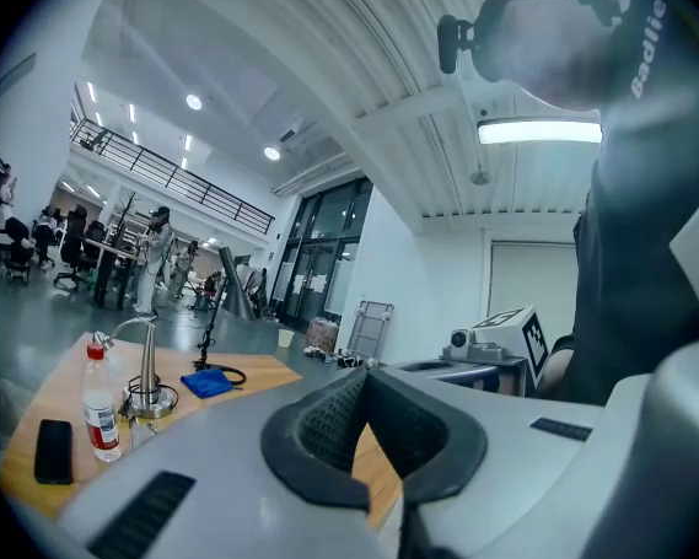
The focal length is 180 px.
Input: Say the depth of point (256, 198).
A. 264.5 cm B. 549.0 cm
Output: B
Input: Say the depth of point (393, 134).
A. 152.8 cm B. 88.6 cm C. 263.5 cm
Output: A
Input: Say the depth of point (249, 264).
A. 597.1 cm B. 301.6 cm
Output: A
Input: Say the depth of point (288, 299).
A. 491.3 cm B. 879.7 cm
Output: A
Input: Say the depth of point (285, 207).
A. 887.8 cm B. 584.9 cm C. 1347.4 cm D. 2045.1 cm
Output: B
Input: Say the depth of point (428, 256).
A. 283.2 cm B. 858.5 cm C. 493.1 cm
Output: A
